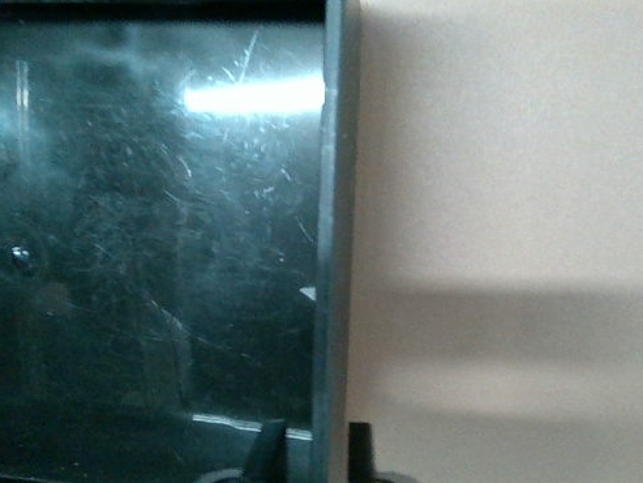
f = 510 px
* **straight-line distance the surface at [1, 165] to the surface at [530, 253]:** 23.2 centimetres
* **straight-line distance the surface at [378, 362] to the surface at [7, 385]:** 17.6 centimetres
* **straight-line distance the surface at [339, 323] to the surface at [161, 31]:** 15.0 centimetres
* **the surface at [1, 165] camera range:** 23.3 centimetres
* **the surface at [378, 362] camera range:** 21.6 centimetres
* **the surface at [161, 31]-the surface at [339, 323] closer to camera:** the surface at [339, 323]
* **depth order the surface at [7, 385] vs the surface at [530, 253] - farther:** the surface at [7, 385]
